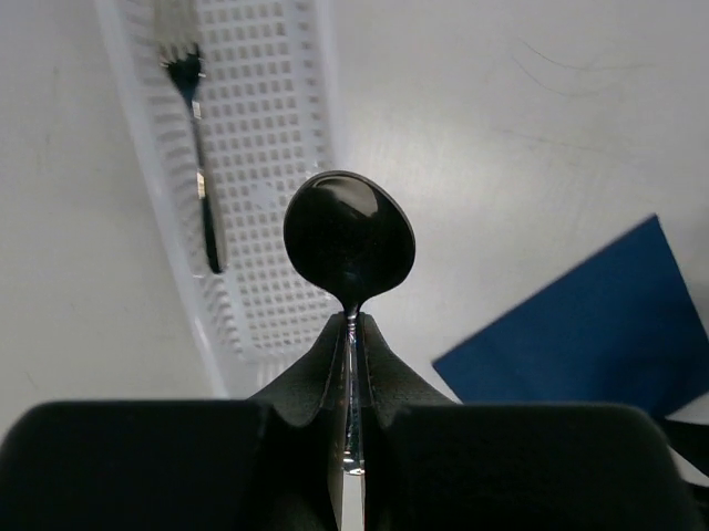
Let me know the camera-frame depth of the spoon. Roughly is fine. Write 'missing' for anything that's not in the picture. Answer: 12 cm
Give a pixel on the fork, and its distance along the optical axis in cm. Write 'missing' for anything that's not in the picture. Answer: 199,149, 26 cm
